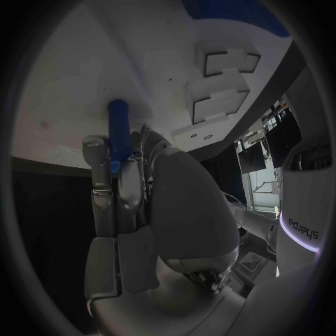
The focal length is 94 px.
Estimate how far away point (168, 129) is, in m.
0.15
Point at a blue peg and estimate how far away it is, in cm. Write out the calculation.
Pixel: (117, 130)
Edges: (117, 99), (122, 161)
Span in pixels = sqrt((122 - 117)^2 + (161 - 99)^2) = 62 px
Real span: about 4.0 cm
Depth = focal length * real span / span in pixels = 94 * 4.0 / 62 = 6.1 cm
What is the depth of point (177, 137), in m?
0.18
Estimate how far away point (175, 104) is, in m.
0.10
